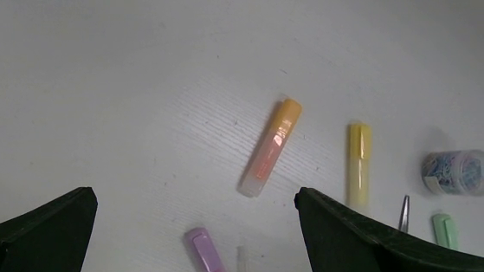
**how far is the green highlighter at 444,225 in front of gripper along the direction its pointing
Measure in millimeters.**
Roughly 125 millimeters.

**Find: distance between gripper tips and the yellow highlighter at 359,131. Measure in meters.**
Roughly 0.325 meters.

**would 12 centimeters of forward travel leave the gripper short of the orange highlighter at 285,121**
Yes.

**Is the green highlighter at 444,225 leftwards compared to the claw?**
No.

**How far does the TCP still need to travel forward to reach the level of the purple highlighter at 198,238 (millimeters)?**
Roughly 72 millimeters.

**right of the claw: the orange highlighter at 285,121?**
Yes.

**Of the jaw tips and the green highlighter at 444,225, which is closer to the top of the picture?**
The jaw tips.

